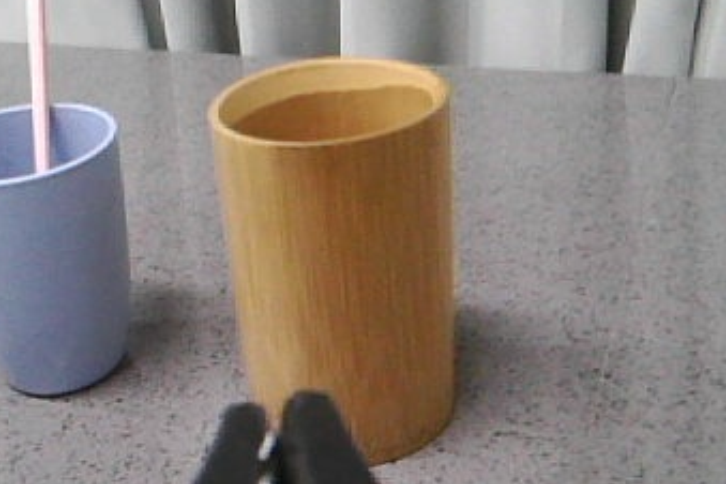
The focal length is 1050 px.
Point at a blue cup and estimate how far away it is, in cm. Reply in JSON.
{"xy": [33, 245], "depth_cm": 39.3}
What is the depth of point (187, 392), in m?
0.430
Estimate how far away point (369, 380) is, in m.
0.363
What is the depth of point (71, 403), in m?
0.432
